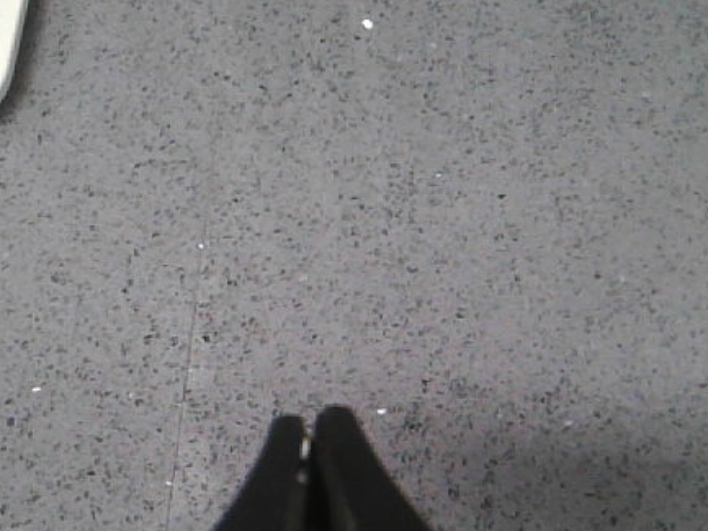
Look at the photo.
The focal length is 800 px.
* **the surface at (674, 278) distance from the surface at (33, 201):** 25.4 centimeters.
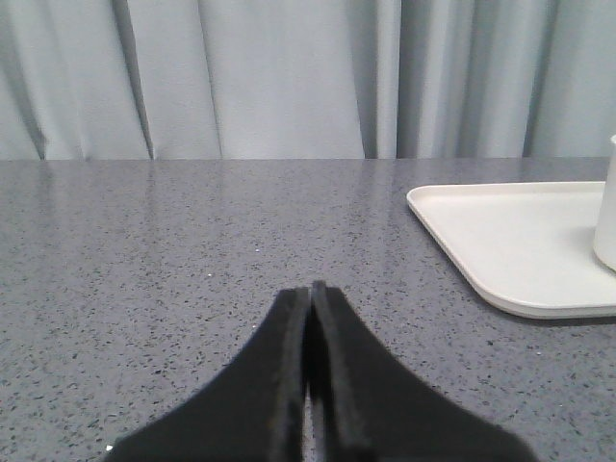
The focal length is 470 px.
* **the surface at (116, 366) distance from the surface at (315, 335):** 17.8 centimeters.
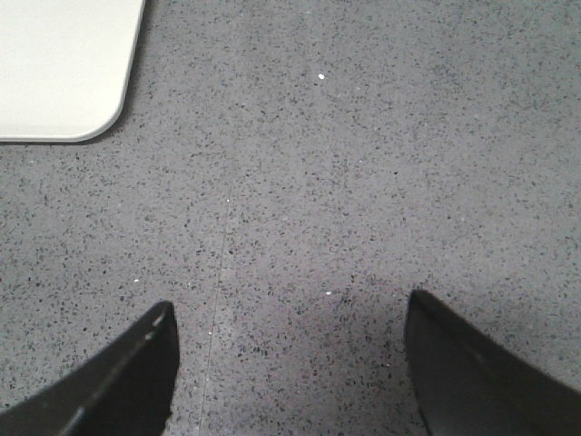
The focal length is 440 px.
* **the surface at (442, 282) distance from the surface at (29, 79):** 36.1 centimeters.
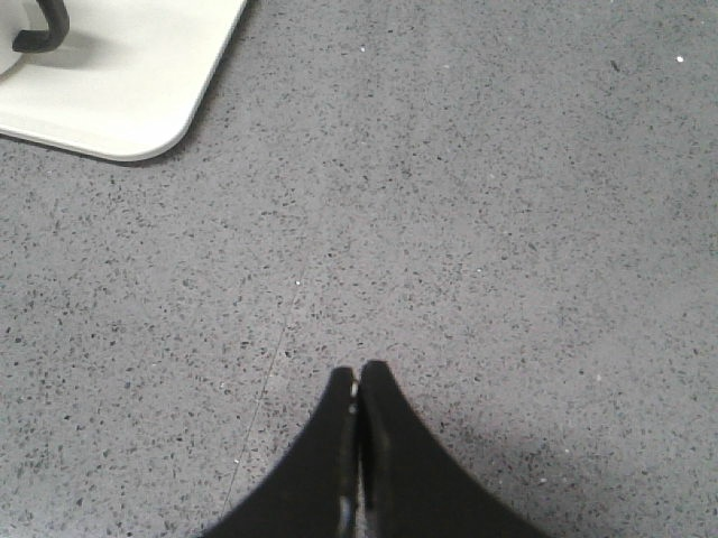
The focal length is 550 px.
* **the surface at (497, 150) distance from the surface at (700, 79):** 17.2 centimeters.
